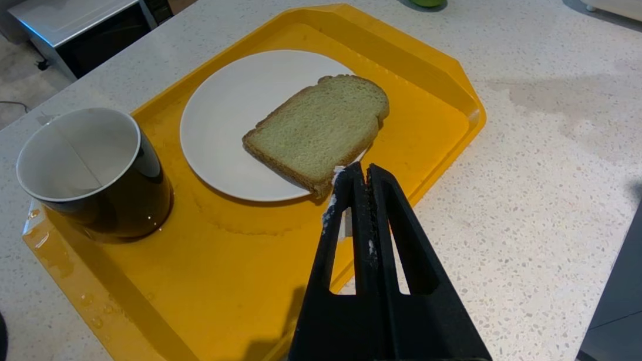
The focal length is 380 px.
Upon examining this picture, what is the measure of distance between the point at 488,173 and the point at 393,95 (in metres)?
0.142

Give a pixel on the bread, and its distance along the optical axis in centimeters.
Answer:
(316,130), 37.6 centimeters

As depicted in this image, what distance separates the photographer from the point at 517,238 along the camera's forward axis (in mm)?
335

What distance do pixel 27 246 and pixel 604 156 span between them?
565 millimetres

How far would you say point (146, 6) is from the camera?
169.3 centimetres

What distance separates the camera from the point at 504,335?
0.290 metres

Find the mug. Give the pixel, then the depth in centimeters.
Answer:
(94,174), 36.7 centimeters

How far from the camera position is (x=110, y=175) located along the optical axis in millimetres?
380

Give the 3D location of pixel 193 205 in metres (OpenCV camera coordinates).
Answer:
(-0.126, 0.025, 0.375)

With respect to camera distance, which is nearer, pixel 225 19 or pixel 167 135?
pixel 167 135

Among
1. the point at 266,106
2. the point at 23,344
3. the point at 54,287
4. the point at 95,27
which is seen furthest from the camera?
the point at 95,27

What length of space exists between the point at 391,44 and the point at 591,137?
243mm

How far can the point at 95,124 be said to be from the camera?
0.331 metres

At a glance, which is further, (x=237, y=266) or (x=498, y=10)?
(x=498, y=10)

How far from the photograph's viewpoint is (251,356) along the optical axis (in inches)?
11.60

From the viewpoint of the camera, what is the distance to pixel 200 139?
400 mm

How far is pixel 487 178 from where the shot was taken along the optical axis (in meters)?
0.372

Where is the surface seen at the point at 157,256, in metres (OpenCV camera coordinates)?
(-0.150, 0.070, 0.346)

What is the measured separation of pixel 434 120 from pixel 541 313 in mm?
220
